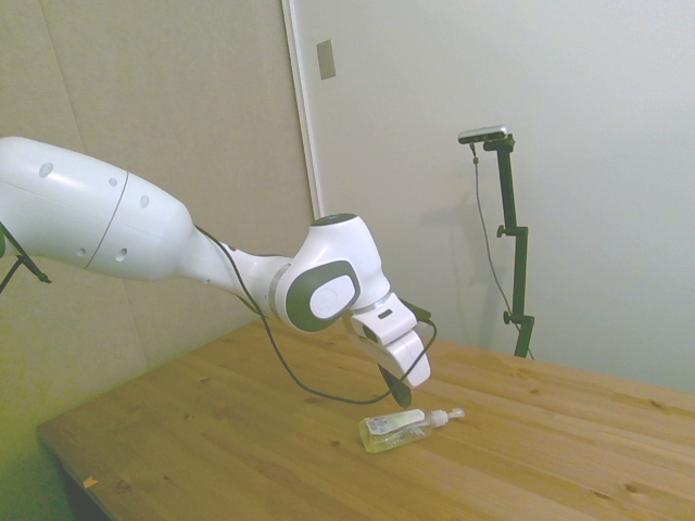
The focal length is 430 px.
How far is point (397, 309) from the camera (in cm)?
60.9
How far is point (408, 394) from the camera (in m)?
0.71
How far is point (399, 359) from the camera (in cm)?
58.3
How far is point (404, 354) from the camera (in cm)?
58.6
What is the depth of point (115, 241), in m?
0.40
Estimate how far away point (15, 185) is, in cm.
36.4
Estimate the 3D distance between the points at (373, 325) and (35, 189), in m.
0.41
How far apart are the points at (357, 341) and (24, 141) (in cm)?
52.4
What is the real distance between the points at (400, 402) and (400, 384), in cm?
3.9
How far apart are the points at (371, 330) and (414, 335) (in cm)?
6.0
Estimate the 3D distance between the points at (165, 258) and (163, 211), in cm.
4.9
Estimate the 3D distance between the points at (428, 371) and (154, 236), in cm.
39.6
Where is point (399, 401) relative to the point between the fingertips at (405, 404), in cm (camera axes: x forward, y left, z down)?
-1.4, 1.3, -1.0
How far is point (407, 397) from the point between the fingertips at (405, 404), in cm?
2.2
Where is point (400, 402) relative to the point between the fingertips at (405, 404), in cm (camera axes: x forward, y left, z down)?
-1.7, 1.1, -0.9
